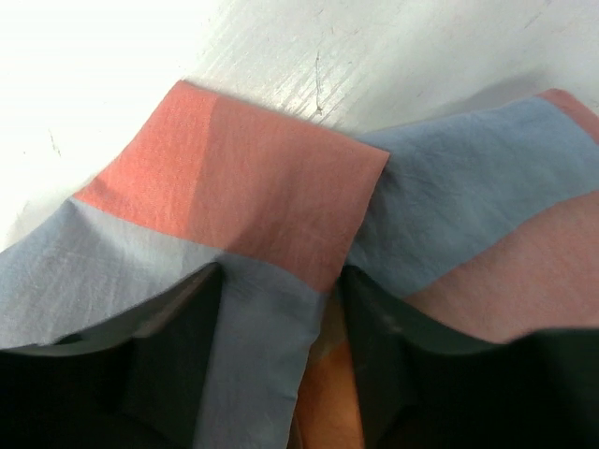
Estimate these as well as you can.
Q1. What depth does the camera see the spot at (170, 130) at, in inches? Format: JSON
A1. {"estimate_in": 5.5}

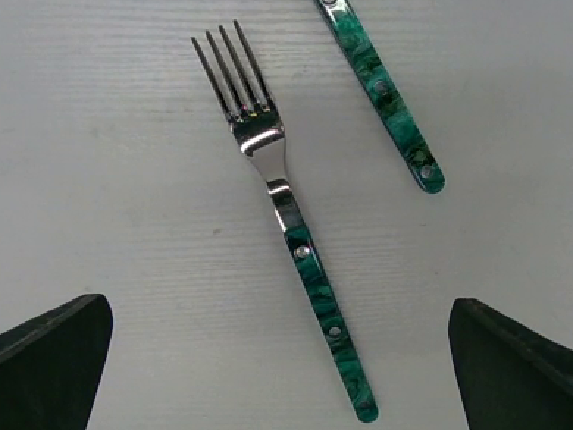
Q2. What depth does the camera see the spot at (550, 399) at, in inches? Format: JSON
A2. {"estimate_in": 3.4}

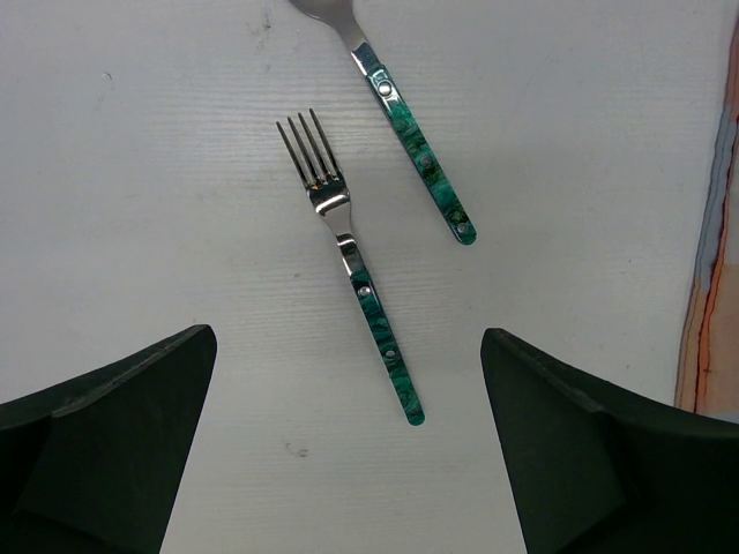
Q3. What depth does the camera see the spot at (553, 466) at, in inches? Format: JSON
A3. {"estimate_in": 3.6}

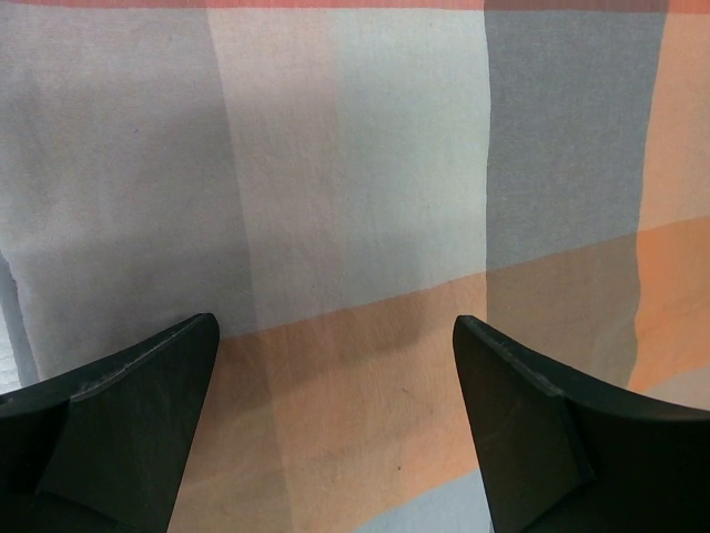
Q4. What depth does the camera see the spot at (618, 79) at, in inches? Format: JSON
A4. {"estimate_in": 7.7}

